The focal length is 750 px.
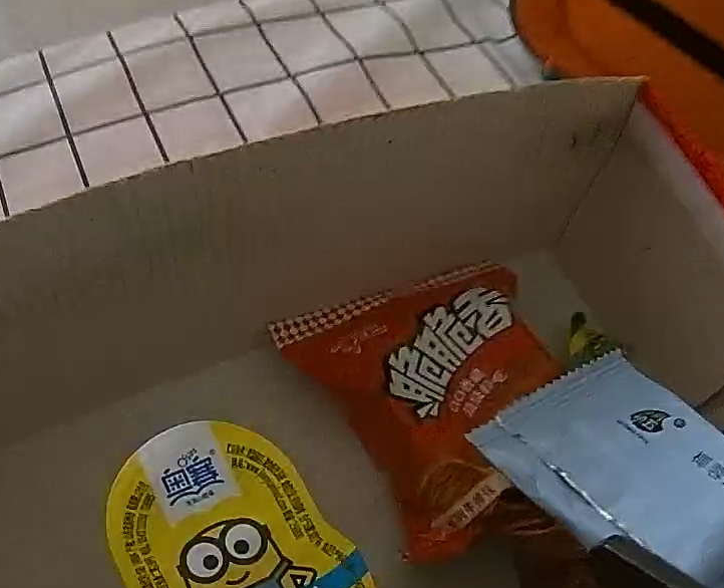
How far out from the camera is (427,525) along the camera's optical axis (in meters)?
0.24

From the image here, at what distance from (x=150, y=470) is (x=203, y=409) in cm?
11.4

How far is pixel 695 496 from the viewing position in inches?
6.67

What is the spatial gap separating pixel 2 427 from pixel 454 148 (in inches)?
7.07

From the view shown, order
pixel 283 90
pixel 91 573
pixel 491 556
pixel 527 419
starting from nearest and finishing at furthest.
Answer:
pixel 527 419 → pixel 91 573 → pixel 491 556 → pixel 283 90

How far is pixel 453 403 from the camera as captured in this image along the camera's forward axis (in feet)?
0.83

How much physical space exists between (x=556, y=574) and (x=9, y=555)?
187mm

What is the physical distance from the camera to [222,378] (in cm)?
27.4

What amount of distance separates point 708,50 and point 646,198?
11.5cm

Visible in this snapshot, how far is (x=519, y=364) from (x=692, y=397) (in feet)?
0.25

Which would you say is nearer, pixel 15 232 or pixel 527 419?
pixel 15 232

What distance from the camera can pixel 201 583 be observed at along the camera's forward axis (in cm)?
14.1

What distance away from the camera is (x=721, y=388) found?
0.26m

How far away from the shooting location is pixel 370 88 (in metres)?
0.38

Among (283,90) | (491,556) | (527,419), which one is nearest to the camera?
(527,419)

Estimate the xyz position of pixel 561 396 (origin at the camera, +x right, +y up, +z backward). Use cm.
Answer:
(5.8, -2.8, -21.0)

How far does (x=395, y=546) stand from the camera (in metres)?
0.25

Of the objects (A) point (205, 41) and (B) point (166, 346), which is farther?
(A) point (205, 41)

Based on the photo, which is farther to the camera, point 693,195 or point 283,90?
point 283,90

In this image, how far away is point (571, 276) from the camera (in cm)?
32.5

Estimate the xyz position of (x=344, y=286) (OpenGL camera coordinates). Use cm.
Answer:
(-0.6, 0.3, -27.7)

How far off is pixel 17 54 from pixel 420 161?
0.25m

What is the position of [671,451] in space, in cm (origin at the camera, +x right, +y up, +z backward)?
(8.2, -3.8, -18.3)
